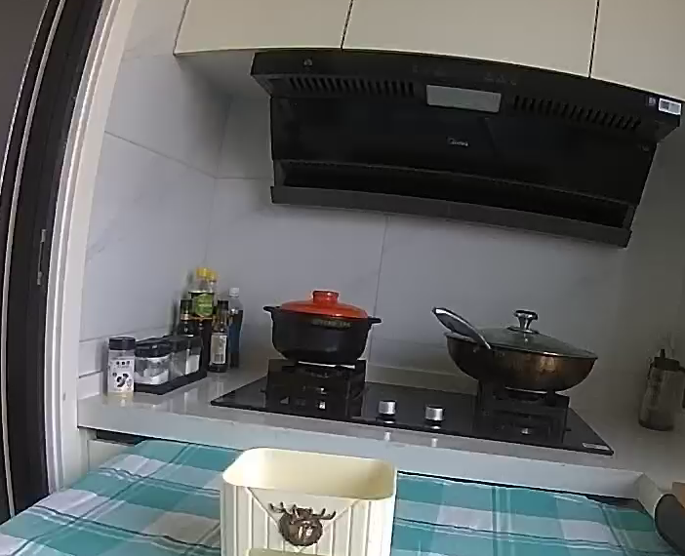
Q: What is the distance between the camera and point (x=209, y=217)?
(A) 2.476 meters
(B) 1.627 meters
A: B
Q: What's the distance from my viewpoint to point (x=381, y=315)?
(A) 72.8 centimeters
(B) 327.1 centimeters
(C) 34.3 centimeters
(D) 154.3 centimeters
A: D
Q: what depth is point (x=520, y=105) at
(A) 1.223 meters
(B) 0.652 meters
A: A
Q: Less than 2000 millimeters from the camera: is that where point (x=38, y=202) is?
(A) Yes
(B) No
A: A
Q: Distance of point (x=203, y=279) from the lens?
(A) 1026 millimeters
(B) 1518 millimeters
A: B
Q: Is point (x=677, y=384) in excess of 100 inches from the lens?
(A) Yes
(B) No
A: B
